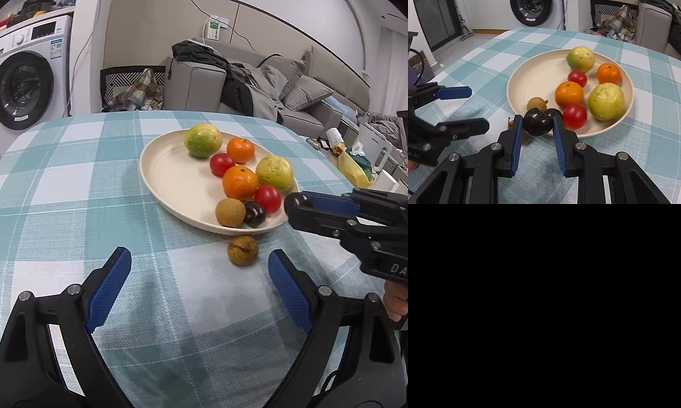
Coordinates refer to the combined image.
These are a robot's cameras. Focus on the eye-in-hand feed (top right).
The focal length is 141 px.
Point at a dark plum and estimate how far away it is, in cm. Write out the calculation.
Position in the image: (537, 122)
Edge pixels: (524, 115), (549, 131)
Apparent size = √((549 - 524)² + (131 - 115)²) = 30 px
Actual size ≈ 2.6 cm
Depth = focal length · actual size / apparent size = 141 · 2.6 / 30 = 12.2 cm
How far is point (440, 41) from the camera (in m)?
1.823
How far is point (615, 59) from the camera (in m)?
0.283
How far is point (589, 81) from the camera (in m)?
0.233
